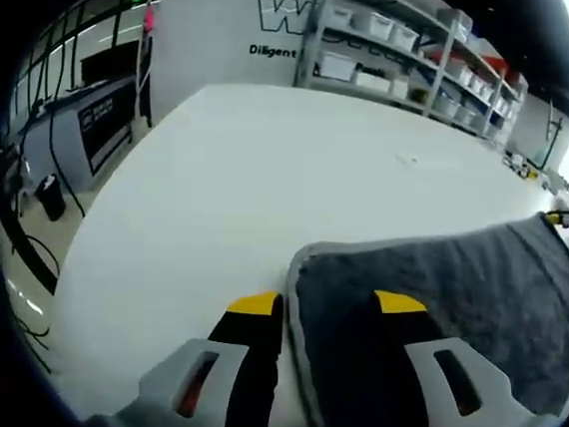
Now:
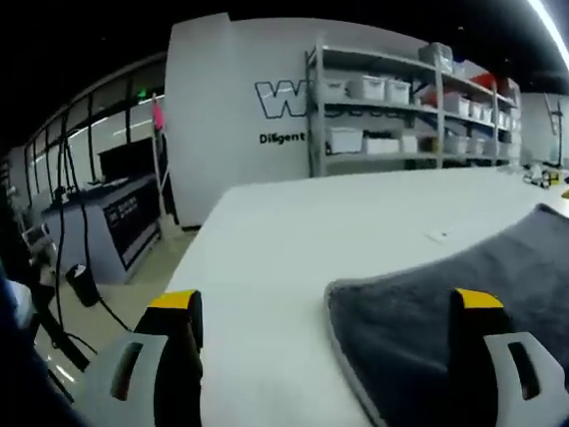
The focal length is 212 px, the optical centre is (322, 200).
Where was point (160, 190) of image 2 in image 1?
[138, 91]
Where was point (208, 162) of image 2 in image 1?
[191, 65]
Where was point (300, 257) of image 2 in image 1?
[264, 140]
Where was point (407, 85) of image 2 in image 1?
[415, 35]
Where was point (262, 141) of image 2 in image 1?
[251, 51]
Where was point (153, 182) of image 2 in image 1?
[132, 83]
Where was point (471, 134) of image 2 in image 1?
[465, 103]
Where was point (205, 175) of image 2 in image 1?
[185, 78]
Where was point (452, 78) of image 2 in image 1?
[463, 46]
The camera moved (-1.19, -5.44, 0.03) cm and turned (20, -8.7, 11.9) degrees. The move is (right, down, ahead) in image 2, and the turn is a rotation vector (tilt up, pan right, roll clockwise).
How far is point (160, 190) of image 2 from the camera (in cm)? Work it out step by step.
Same point in image 1: (138, 91)
Lens distortion: too large to triangulate
Estimated depth ≈ 177.5 cm
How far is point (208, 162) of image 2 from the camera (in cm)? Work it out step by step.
Same point in image 1: (191, 65)
Lens distortion: too large to triangulate
Estimated depth ≈ 215.6 cm
